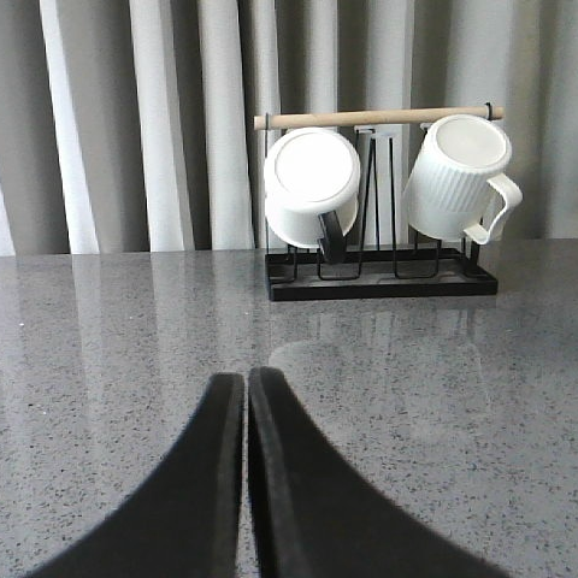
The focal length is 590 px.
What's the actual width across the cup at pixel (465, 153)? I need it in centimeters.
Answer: roughly 9.9 centimetres
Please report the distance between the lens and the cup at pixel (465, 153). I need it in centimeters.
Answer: roughly 53.2 centimetres
